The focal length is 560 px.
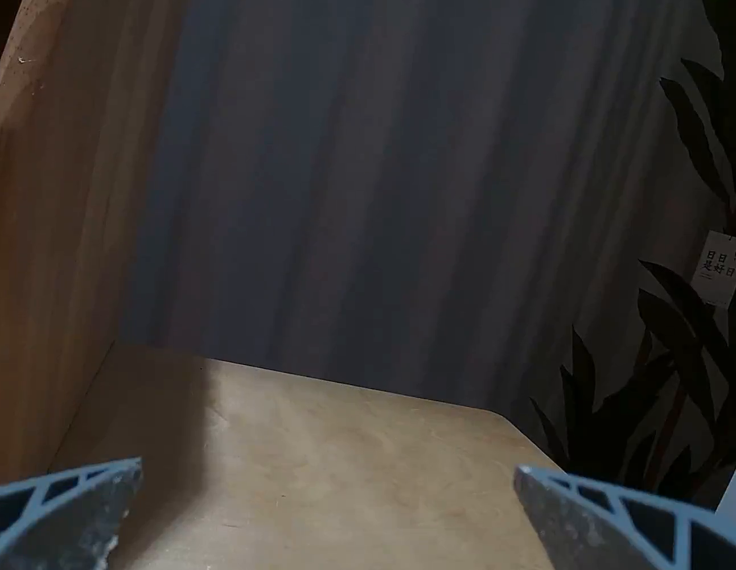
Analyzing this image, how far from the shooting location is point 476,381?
1.211m

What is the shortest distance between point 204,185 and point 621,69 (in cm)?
89.0

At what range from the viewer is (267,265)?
41.57 inches

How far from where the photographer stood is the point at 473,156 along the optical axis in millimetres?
1111

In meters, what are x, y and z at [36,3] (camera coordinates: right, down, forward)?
(-0.100, -0.088, 0.154)

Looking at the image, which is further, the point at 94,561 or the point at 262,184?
the point at 262,184

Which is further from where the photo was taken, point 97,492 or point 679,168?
point 679,168

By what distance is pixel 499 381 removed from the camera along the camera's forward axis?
1.224 meters

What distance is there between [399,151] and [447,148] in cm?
9.9

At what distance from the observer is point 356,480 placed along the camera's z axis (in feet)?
1.263

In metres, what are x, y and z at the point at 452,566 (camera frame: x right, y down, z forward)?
(0.052, 0.168, 0.319)

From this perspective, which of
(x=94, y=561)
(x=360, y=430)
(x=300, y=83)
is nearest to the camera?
(x=94, y=561)

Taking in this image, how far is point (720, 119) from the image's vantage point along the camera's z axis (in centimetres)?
97.6

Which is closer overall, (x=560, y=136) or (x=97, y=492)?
(x=97, y=492)

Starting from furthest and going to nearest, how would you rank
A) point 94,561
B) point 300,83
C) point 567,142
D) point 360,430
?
point 567,142, point 300,83, point 360,430, point 94,561

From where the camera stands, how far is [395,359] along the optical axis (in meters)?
1.156

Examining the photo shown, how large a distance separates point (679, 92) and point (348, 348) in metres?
0.813

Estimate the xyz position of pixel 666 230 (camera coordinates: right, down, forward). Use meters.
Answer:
(0.683, -0.127, 1.255)

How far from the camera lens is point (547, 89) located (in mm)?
1123

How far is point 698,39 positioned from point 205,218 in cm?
113.8

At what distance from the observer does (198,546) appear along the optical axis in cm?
26.9

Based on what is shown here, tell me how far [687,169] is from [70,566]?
1430mm

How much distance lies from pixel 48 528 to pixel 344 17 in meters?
1.073
